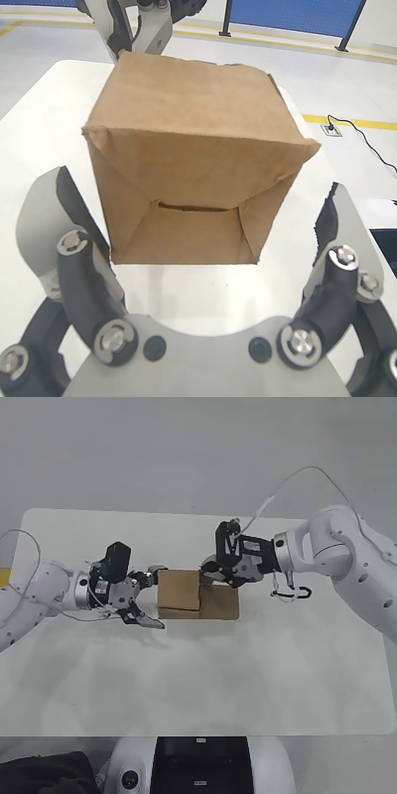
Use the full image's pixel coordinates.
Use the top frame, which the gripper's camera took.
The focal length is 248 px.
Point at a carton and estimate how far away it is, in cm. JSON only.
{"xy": [193, 147], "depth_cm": 8.2}
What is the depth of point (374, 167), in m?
1.497
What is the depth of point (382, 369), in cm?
6.0
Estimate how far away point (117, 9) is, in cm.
14.6
